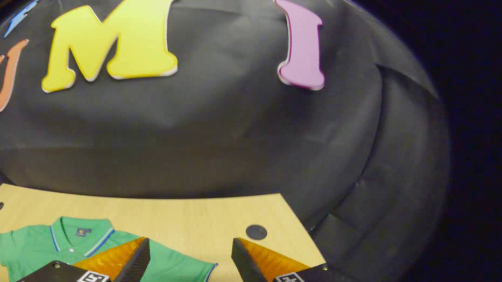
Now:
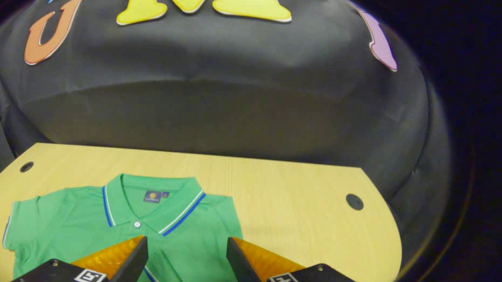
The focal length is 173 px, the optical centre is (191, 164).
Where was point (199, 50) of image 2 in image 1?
[98, 121]
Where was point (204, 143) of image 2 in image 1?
[117, 189]
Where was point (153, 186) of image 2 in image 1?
[81, 225]
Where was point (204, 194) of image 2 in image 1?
[113, 230]
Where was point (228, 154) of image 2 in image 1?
[139, 196]
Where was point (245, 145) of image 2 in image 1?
[148, 189]
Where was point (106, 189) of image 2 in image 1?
[52, 227]
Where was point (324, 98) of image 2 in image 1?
[212, 144]
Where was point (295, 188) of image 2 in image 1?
[188, 223]
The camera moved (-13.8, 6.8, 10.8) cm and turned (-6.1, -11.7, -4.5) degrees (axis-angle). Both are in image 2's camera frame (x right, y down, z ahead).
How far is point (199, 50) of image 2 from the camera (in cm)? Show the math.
Same point in image 1: (98, 121)
Lens distortion: too large to triangulate
Depth by eye ≈ 24.0 cm
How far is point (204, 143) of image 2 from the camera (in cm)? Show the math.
Same point in image 1: (117, 189)
Lens distortion: too large to triangulate
Depth by eye ≈ 36.7 cm
